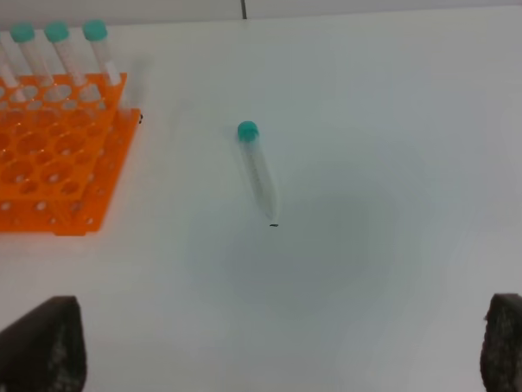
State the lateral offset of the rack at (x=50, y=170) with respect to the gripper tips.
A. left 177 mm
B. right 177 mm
A
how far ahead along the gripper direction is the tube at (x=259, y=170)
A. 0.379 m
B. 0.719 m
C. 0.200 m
A
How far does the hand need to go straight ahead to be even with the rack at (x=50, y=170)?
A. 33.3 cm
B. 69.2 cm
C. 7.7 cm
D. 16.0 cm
A
